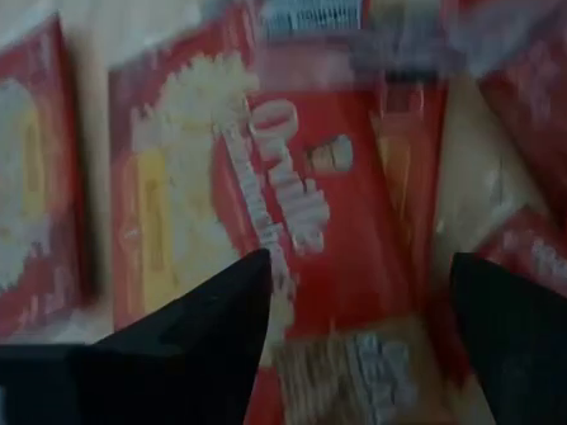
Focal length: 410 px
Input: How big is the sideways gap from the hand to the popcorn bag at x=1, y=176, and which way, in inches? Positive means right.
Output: -7.1
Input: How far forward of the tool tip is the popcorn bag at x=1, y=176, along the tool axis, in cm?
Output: 10.3
